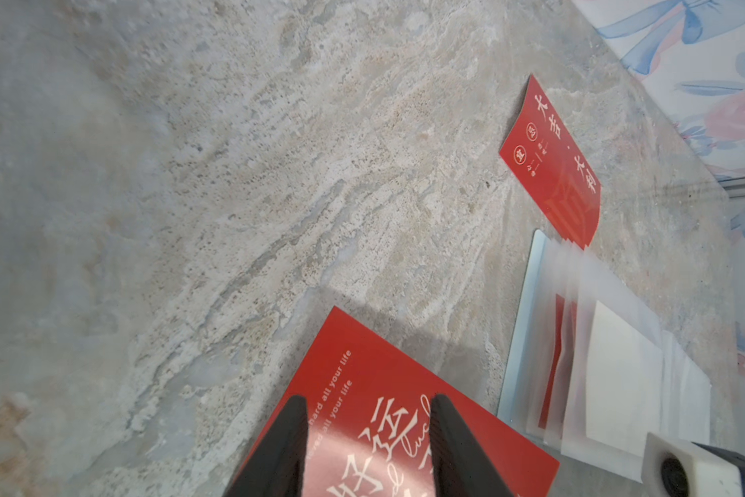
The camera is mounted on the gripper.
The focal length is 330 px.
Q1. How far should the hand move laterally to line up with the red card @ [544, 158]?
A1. right: 14.8 cm

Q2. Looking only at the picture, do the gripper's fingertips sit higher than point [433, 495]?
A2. yes

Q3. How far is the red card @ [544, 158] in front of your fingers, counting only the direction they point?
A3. 21.1 cm

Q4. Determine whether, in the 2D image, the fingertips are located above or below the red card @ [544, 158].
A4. below

